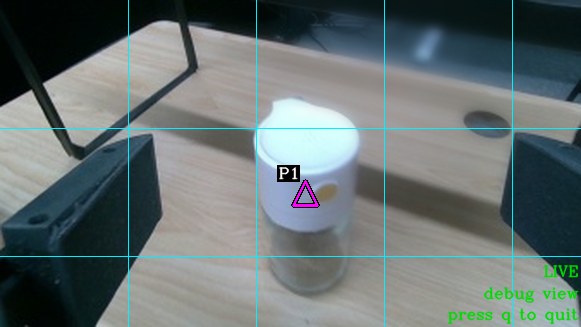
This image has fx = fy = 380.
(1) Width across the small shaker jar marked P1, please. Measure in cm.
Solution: 5.0 centimetres.
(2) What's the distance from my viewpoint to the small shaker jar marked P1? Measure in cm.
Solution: 18.5 centimetres.
